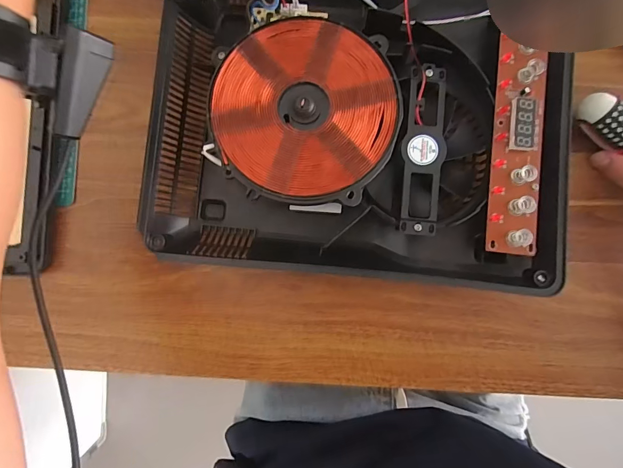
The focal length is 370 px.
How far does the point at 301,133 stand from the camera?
0.980 feet

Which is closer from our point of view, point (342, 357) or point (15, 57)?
point (15, 57)

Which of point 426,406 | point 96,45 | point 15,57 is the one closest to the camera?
point 15,57

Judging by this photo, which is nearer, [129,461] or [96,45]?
[96,45]

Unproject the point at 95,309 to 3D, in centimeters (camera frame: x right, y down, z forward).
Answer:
(-20.4, 7.1, 35.0)

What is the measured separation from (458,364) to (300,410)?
0.18 metres

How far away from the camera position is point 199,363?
342mm

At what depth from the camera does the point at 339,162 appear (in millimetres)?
295

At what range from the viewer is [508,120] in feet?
0.97

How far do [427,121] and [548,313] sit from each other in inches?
8.16

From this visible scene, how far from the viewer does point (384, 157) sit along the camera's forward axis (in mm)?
298

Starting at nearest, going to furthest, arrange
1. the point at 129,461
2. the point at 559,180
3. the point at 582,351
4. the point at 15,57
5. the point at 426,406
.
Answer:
1. the point at 15,57
2. the point at 559,180
3. the point at 582,351
4. the point at 426,406
5. the point at 129,461

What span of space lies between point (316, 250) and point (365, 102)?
0.13 metres

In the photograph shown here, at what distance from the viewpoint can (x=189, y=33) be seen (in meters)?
0.33

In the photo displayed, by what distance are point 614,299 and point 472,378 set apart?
0.15m

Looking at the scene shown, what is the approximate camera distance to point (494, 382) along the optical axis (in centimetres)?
33.7

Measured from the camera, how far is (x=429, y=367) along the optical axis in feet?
1.11

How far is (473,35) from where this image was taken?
33.2 cm

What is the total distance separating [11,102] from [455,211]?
12.80 inches

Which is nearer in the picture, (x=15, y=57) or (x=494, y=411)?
(x=15, y=57)

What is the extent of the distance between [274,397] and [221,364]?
119 millimetres

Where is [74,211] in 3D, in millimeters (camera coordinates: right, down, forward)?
(-227, -22, 353)

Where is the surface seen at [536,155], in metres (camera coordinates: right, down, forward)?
(0.184, -0.064, 0.298)
